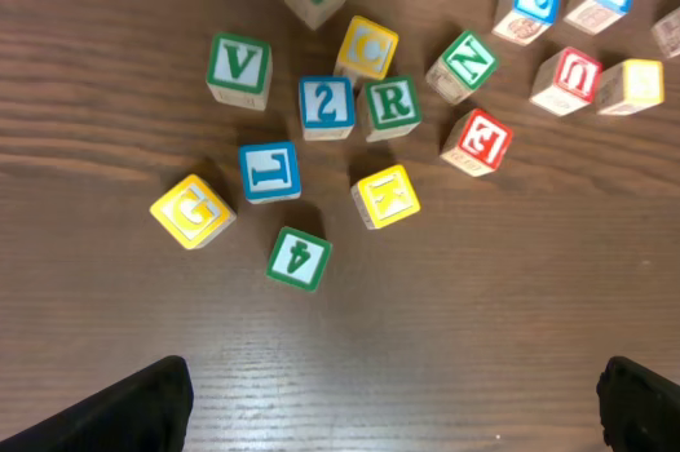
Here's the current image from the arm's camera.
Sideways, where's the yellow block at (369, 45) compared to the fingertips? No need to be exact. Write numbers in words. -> left: thirteen millimetres
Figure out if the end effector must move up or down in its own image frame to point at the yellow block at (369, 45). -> up
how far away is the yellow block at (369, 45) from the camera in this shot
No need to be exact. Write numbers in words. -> two hundred forty-seven millimetres
